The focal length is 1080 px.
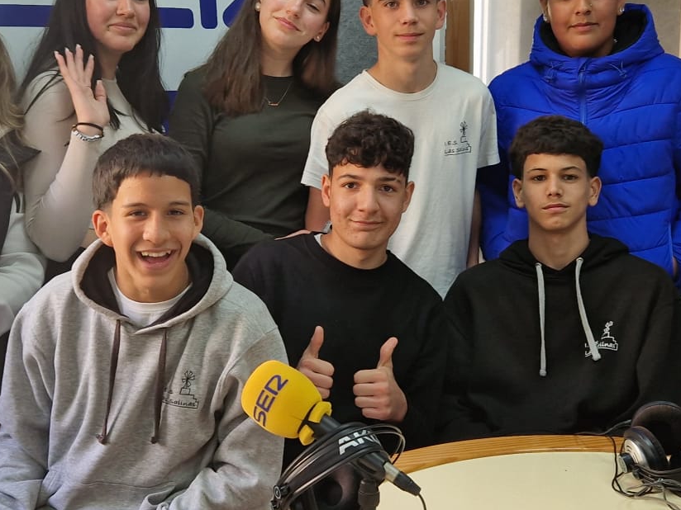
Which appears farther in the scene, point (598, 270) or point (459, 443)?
point (598, 270)

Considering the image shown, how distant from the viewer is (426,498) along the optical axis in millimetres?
1456

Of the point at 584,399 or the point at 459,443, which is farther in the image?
the point at 584,399

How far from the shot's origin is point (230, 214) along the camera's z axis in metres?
2.45

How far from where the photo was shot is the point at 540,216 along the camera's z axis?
2032mm

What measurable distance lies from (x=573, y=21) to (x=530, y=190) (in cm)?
47

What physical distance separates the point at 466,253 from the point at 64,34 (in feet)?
3.24

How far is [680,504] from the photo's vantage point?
1.43m

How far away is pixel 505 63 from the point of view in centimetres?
296

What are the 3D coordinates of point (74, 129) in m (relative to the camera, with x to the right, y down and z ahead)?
(-0.56, -0.26, 2.28)

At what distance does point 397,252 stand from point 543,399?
49 cm

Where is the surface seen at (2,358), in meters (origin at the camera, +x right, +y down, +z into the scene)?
(-0.67, 0.21, 2.18)

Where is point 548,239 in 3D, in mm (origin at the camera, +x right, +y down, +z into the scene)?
(396, -30, 2052)

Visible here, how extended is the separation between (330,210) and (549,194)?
0.42m

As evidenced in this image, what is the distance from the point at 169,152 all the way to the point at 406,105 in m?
0.66

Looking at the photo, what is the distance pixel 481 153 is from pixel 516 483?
1016 mm

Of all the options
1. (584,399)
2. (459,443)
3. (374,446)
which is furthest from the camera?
(584,399)

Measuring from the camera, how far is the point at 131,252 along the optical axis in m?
1.73

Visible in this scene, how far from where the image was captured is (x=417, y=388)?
2.02 metres

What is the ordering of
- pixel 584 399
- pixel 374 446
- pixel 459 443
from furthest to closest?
pixel 584 399, pixel 459 443, pixel 374 446

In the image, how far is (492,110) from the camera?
7.76 feet

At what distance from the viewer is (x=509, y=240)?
2326 millimetres
